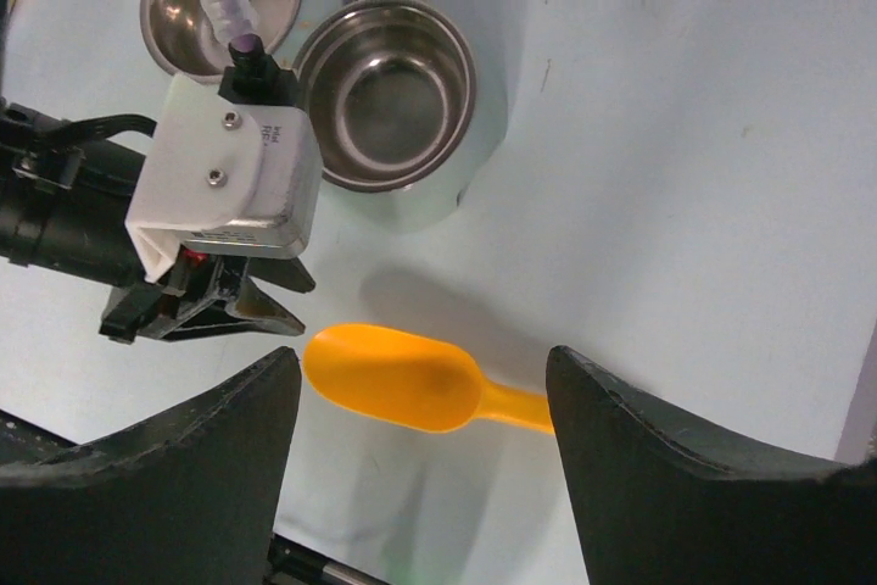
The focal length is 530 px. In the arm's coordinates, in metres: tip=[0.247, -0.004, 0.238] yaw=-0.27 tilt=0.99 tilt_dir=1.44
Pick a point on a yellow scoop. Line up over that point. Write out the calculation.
Yellow scoop: pixel (398, 377)
Spot straight below the gripper: (495, 347)
Error right in the picture ≈ -0.066 m
Error up in the picture ≈ -0.020 m
Picture right, in the arm's axes = (cos(yaw), sin(yaw)) = (cos(-0.27), sin(-0.27)) = (0.964, -0.267)
Picture up, in the arm's axes = (-sin(yaw), cos(yaw)) = (0.267, 0.964)
Move = error right × picture right + error up × picture up = -0.066 × (0.964, -0.267) + (-0.020) × (0.267, 0.964) = (-0.069, -0.002) m
Goal = tip + move = (0.247, -0.004) + (-0.069, -0.002) = (0.178, -0.006) m
Length of the move = √((-0.069)² + (-0.002)²) = 0.069 m
Lined up to begin with (within 0.02 m)? 0.069 ≥ 0.02, so no
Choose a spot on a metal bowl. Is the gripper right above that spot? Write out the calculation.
Metal bowl: pixel (385, 67)
Spot straight below the gripper: (495, 347)
Error right in the picture ≈ -0.073 m
Error up in the picture ≈ 0.205 m
Picture right, in the arm's axes = (cos(yaw), sin(yaw)) = (cos(-0.27), sin(-0.27)) = (0.964, -0.267)
Picture up, in the arm's axes = (-sin(yaw), cos(yaw)) = (0.267, 0.964)
Move = error right × picture right + error up × picture up = -0.073 × (0.964, -0.267) + 0.205 × (0.267, 0.964) = (-0.016, 0.217) m
Goal = tip + move = (0.247, -0.004) + (-0.016, 0.217) = (0.231, 0.213) m
Length of the move = √((-0.016)² + 0.217²) = 0.218 m
Lined up (within 0.02 m)? 0.218 ≥ 0.02, so no
